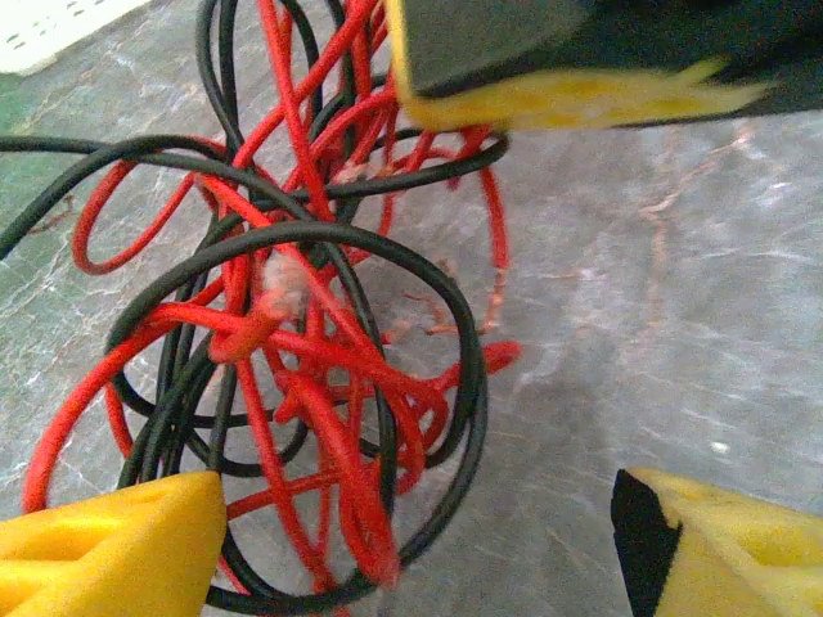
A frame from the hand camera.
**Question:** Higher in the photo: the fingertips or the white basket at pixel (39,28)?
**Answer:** The white basket at pixel (39,28)

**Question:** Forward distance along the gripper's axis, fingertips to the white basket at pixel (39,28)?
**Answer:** 19.7 centimeters

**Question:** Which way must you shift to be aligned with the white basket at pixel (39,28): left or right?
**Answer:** Left

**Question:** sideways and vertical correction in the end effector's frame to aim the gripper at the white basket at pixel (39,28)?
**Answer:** Left 17.5 centimeters, up 8.8 centimeters

